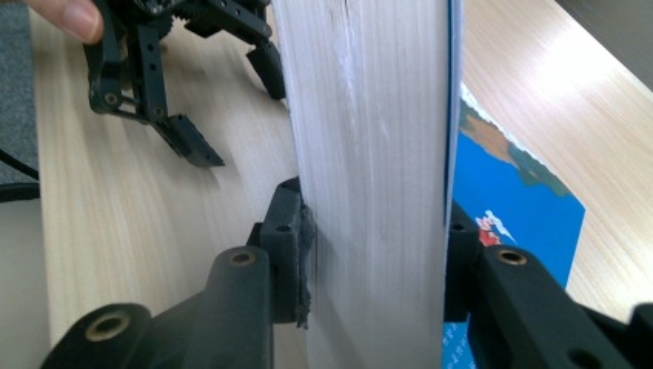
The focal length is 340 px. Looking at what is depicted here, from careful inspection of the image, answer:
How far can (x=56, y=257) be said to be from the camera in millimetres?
176

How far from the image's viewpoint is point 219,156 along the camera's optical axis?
0.231m

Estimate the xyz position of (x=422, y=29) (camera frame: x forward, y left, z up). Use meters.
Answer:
(0.070, -0.020, 0.032)

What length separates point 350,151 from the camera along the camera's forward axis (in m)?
0.082

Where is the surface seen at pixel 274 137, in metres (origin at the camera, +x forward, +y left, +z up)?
(0.250, 0.038, 0.035)

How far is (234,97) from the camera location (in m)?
0.260

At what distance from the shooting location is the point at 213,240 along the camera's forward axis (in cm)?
20.1

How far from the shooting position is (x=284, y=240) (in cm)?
7.5

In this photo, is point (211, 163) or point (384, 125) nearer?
point (384, 125)

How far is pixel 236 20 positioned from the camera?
0.215 metres

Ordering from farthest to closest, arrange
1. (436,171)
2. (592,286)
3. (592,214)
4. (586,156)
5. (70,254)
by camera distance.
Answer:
(586,156), (592,214), (592,286), (70,254), (436,171)

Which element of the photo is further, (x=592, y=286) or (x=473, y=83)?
(x=473, y=83)

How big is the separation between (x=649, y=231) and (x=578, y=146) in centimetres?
8.9

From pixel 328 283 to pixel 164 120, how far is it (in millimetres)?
151

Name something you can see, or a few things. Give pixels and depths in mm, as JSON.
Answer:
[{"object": "thick blue-covered book", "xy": [370, 116], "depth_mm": 78}]

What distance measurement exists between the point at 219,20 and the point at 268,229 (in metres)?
0.188

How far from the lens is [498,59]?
360 millimetres

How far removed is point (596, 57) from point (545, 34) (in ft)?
0.228
